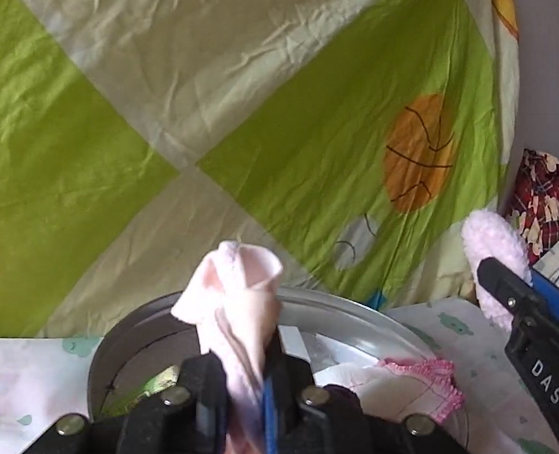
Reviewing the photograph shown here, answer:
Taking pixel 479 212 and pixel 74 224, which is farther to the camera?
pixel 74 224

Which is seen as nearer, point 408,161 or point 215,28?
point 215,28

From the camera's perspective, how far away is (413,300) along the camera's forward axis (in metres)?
0.497

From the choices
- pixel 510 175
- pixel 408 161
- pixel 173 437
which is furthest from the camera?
pixel 510 175

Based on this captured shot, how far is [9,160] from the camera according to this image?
7.61 inches

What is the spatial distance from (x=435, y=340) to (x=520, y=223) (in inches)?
14.74

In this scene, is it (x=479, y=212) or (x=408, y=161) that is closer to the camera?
(x=479, y=212)

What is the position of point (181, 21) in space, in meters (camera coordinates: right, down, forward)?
(-0.073, -0.165, 0.227)

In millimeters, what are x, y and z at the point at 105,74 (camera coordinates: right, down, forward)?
(-127, -118, 213)

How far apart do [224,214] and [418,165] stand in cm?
26.1

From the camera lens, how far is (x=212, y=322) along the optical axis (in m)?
0.097

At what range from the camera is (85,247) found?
265 millimetres

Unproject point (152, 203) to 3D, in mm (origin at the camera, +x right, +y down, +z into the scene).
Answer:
(-110, -21, 281)

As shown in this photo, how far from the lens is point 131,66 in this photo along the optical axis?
8.71 inches

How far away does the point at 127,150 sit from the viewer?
0.245 m

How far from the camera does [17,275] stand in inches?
9.25

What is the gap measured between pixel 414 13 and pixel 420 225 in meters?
0.286

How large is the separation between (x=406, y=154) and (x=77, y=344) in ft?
1.404

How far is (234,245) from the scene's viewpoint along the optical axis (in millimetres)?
121

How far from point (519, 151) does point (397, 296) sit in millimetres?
442

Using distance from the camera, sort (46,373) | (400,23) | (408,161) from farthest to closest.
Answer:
(408,161) → (400,23) → (46,373)

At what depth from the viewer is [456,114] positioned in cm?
42.0

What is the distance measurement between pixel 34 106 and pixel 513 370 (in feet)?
1.881
